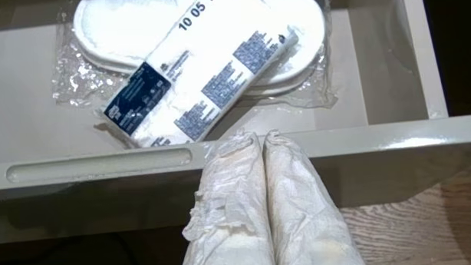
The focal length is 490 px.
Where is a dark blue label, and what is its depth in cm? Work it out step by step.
Position in the image: (146, 87)
Edges: (116, 124), (158, 72)
Span in pixels = √((158 − 116)² + (124 − 72)²) = 67 px
Real span ≈ 6.5 cm
Depth = focal length × real span / span in pixels = 490 × 6.5 / 67 = 47.5 cm
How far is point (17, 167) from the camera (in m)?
0.305
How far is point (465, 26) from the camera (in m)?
0.915
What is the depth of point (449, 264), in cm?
83.3
